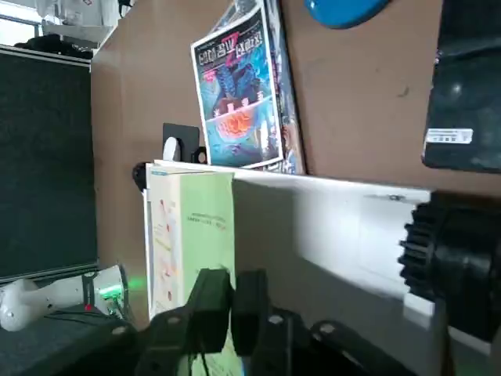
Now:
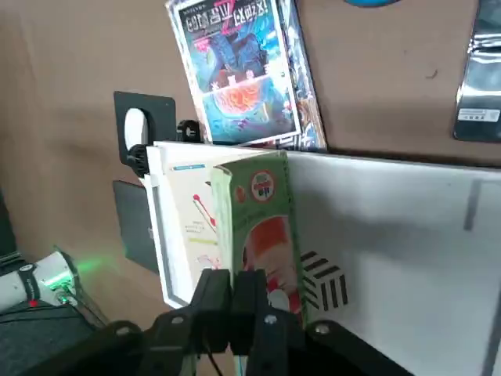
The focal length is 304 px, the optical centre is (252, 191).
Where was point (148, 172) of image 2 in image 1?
[145, 187]
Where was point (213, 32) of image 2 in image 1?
[219, 64]
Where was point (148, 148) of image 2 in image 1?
[147, 165]
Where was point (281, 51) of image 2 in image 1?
[270, 78]
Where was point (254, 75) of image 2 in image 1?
[249, 102]
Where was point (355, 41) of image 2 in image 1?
[333, 63]
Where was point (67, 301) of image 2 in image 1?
[113, 313]
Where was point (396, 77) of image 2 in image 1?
[369, 98]
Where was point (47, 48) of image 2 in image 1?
[131, 90]
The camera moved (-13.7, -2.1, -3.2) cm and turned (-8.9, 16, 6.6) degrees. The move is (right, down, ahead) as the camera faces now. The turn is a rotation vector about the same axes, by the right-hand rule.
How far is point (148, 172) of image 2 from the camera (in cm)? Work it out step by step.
Same point in image 1: (145, 187)
Lens distortion: small
Corrected for the turn = (145, 187) rotated by (8.9, -16, -6.6) degrees = (31, 155)
Shift in x = 31 - 148 = -117 px
Pixels from centre = 31 - 252 = -221 px
Depth = (focal length · move right - pixels from centre · move ahead) / shift = (304 · (-13.7) - (-221) · (-3.2)) / (-117) = (-4164.8 - 707.2) / (-117) = -4872 / (-117) = 41.6 cm
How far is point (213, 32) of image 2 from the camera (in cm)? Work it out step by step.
Same point in image 1: (219, 64)
Lens distortion: small
Corrected for the turn = (219, 64) rotated by (8.9, -16, -6.6) degrees = (100, 1)
Shift in x = 100 - 213 = -113 px
Pixels from centre = 100 - 252 = -152 px
Depth = (focal length · move right - pixels from centre · move ahead) / shift = (304 · (-13.7) - (-152) · (-3.2)) / (-113) = (-4164.8 - 486.4) / (-113) = -4651.2 / (-113) = 41.2 cm
